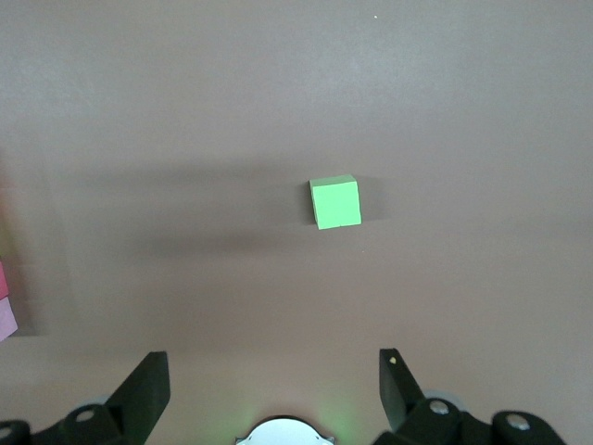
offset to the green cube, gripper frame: Right: 6.5 centimeters, then up: 4.6 centimeters, then forward: 32.4 centimeters.
